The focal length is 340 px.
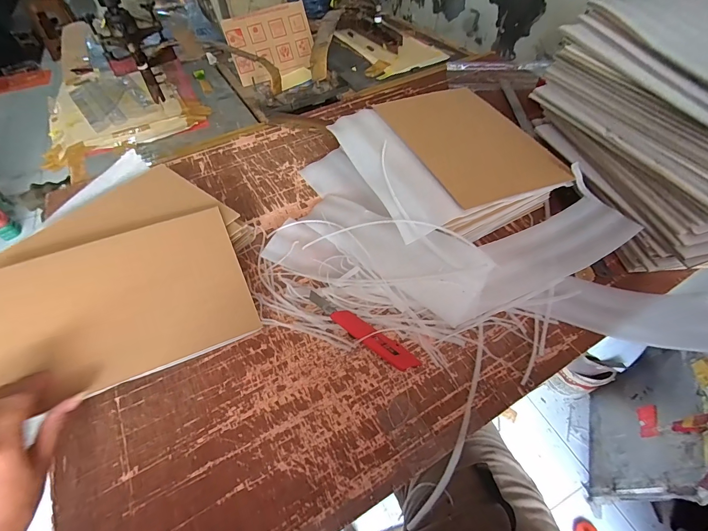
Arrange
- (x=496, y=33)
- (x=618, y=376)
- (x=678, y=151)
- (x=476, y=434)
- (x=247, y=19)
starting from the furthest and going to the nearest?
(x=496, y=33) → (x=618, y=376) → (x=247, y=19) → (x=476, y=434) → (x=678, y=151)

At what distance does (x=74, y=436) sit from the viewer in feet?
1.335

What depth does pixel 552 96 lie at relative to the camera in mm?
591

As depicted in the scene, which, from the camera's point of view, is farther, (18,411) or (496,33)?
(496,33)

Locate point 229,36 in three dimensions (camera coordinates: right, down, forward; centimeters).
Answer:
(-35.2, -64.9, 95.3)

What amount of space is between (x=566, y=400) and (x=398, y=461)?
1.197 m

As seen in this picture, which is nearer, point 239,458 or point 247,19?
point 239,458

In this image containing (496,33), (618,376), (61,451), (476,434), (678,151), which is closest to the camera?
(61,451)

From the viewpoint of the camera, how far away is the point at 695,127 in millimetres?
419

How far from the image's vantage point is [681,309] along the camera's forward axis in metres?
0.464

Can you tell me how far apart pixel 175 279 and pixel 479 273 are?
46.3 centimetres

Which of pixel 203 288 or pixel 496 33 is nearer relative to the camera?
pixel 203 288

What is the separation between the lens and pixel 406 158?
0.587 meters

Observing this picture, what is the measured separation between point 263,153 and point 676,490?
1298 millimetres

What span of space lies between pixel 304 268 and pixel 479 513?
44.8 cm

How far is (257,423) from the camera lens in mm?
412

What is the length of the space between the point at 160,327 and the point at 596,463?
137.4cm

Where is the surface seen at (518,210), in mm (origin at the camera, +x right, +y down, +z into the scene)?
(285, -96, 584)

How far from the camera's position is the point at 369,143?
62.1cm

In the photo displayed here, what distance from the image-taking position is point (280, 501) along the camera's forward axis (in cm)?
36.6

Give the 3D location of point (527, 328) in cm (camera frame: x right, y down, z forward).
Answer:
(24.7, 9.0, 48.0)

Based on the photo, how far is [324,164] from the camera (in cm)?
70.7

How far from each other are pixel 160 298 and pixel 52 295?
128mm
